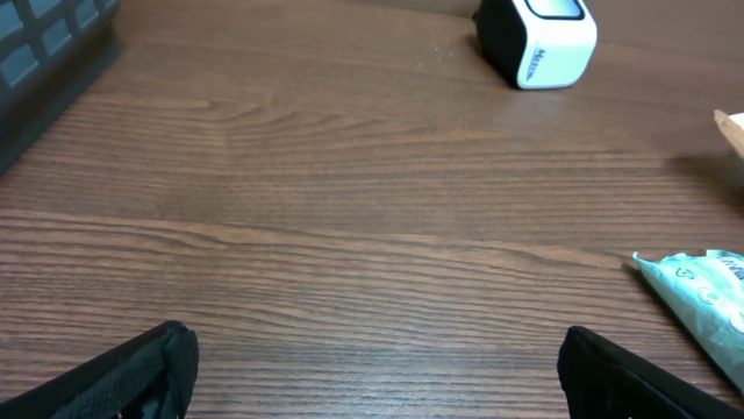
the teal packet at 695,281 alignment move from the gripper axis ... Right 19 cm, down 6 cm
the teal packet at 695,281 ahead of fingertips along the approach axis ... 11 cm
